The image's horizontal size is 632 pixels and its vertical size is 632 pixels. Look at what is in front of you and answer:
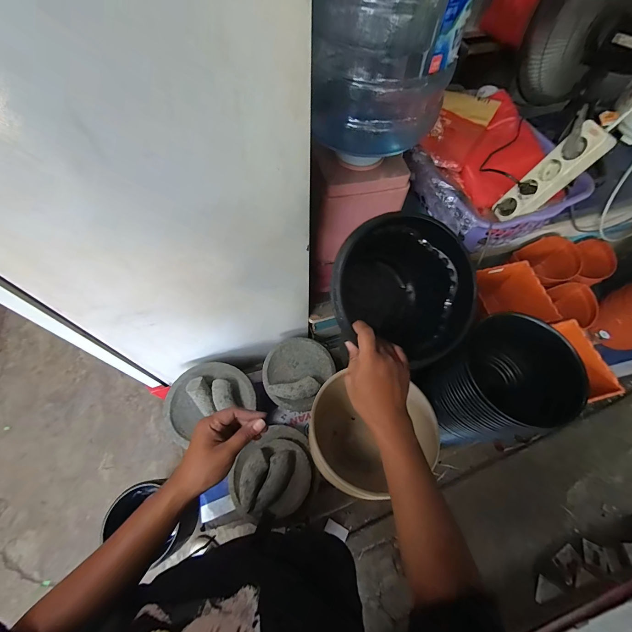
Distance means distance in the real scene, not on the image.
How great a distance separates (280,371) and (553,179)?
0.758m

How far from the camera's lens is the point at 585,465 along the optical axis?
1366mm

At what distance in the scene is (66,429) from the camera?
1.225 meters

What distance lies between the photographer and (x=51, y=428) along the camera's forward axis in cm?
122.1

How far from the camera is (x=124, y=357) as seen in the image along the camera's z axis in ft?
2.436

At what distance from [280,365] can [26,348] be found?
1.339 m

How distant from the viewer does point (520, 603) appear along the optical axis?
106.7 centimetres

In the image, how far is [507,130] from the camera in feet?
2.318

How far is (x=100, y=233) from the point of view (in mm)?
449

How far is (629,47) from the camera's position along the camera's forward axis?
0.634 metres

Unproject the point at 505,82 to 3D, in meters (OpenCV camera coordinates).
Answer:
(0.929, -1.145, 1.467)

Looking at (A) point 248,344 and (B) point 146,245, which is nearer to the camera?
(B) point 146,245

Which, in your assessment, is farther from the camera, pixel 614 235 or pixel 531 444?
pixel 531 444

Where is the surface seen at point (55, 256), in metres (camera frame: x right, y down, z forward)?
(-0.394, -0.090, 0.453)

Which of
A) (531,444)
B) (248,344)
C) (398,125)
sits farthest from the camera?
(531,444)

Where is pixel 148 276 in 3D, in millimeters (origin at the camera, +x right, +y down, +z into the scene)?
(-304, -72, 544)

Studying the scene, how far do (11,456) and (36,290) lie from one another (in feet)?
3.796

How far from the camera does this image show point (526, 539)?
46.81 inches

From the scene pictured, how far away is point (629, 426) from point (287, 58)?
6.374 feet

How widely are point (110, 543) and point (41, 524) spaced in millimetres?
1168

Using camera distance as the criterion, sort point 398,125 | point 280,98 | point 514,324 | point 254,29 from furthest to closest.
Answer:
1. point 514,324
2. point 398,125
3. point 280,98
4. point 254,29

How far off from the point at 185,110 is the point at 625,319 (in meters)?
1.234

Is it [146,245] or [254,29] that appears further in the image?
[146,245]
